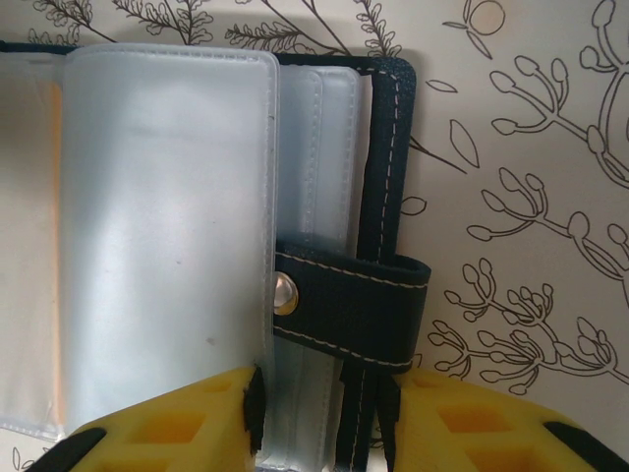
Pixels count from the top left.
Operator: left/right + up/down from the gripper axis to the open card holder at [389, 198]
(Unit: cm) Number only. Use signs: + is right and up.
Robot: [1.4, 4.4]
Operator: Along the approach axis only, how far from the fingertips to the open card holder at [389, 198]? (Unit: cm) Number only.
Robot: 0.8
